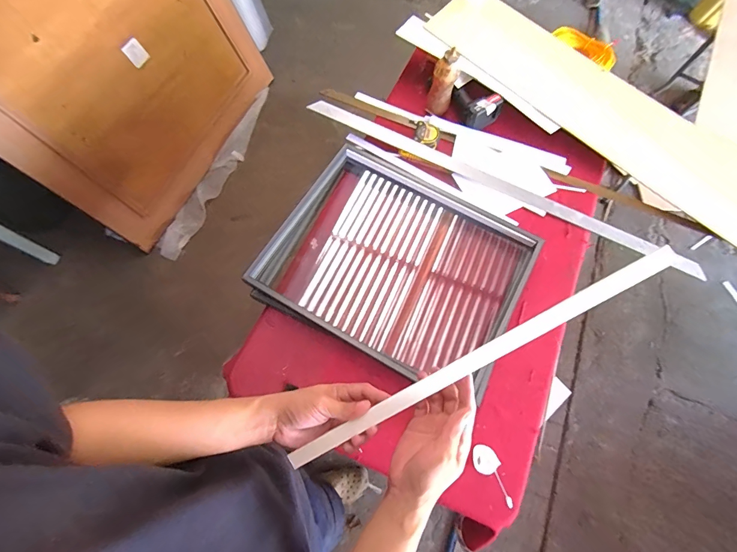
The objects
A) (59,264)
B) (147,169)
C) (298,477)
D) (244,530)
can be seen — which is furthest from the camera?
(59,264)

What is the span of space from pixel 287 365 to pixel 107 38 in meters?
1.370

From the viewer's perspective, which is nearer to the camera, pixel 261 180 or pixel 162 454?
pixel 162 454

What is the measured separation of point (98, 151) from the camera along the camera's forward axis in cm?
129.7

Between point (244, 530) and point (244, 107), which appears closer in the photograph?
point (244, 530)

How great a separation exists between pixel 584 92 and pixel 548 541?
56.69 inches

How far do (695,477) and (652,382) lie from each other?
0.330 meters

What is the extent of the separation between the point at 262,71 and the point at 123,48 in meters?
0.635

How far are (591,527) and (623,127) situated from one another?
131.5 cm

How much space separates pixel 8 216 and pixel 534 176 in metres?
1.853

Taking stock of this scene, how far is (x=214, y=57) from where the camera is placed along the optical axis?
1.620 metres

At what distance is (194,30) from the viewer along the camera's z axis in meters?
1.531

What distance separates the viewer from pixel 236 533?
34.8 cm

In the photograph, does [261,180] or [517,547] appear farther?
[261,180]

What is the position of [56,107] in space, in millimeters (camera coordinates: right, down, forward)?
(-1007, -544, 1184)

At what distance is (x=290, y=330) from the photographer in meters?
0.740

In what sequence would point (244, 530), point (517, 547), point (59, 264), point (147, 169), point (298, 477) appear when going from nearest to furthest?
point (244, 530)
point (298, 477)
point (517, 547)
point (147, 169)
point (59, 264)

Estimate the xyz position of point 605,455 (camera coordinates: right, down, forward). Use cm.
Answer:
(85.3, 64.6, 132.1)

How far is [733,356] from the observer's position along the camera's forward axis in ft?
4.935

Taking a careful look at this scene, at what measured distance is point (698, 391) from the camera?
1443 millimetres

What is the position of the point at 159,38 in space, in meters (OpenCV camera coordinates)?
(-0.817, -0.928, 1.433)

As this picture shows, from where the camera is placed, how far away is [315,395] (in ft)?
1.457

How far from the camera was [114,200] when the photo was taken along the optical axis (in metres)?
1.414
